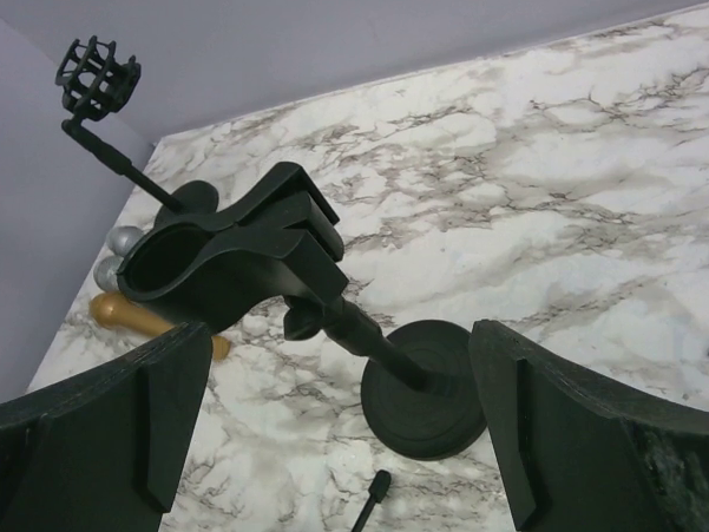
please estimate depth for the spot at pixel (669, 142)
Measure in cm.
Approx. 37.2 cm.
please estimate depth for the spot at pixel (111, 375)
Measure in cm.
Approx. 9.7 cm.
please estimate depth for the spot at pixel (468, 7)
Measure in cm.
Approx. 49.7 cm.
